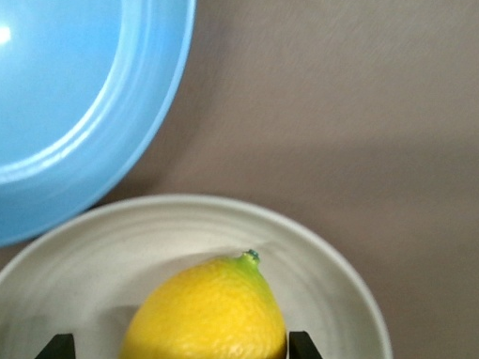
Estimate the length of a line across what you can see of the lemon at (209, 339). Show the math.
True size: about 6.2 cm
Opposite edges: (124, 339), (285, 339)
Size in the image = 285 - 124 = 161 px
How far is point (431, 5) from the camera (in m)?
0.148
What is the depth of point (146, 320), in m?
0.137
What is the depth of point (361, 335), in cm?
15.2
